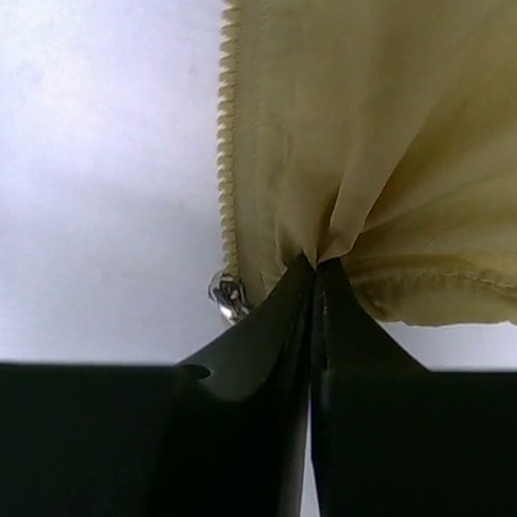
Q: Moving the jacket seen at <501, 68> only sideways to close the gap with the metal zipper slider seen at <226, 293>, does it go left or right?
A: left
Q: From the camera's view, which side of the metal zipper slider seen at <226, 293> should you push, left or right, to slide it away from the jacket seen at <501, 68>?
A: right
